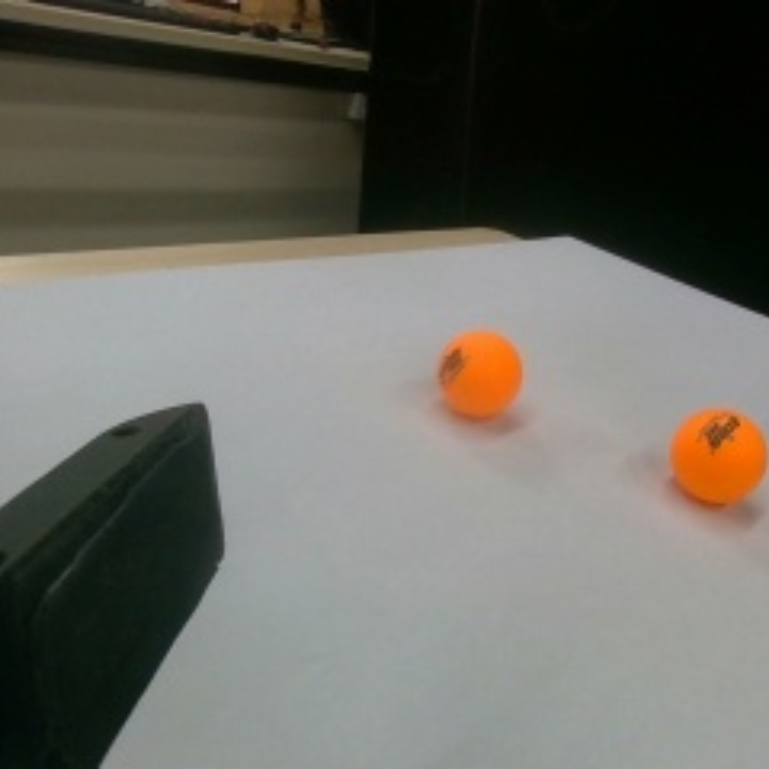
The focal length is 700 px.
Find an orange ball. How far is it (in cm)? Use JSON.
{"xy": [719, 456], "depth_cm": 27.8}
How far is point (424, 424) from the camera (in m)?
0.314
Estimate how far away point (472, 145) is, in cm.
143.7
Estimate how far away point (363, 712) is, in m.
0.177
